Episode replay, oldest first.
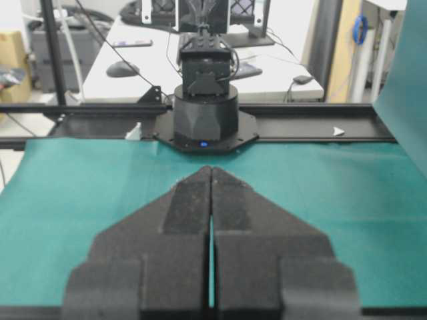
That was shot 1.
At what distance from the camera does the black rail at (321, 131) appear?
34.2 in.
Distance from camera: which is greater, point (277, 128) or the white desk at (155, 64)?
The white desk at (155, 64).
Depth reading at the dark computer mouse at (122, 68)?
45.4 in.
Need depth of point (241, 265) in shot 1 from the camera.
3.4 in.
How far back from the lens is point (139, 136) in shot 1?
32.3 in.
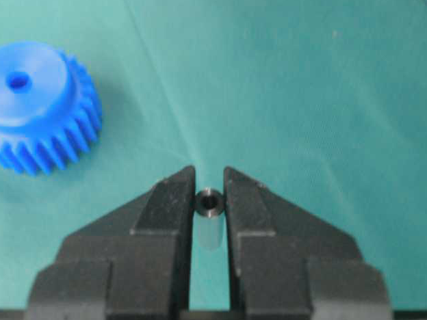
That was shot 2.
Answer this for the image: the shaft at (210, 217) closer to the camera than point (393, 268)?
Yes.
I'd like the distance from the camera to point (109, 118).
11.9 in.
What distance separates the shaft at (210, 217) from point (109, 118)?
7.1 in.
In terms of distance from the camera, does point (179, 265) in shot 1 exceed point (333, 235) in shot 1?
No.
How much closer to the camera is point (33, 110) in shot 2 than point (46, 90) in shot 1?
123.6 in.
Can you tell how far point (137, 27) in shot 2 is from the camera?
13.3 in.
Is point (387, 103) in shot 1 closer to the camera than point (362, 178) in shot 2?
No.
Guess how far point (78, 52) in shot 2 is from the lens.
12.9 in.
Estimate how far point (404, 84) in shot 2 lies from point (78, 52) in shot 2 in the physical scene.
9.3 in.
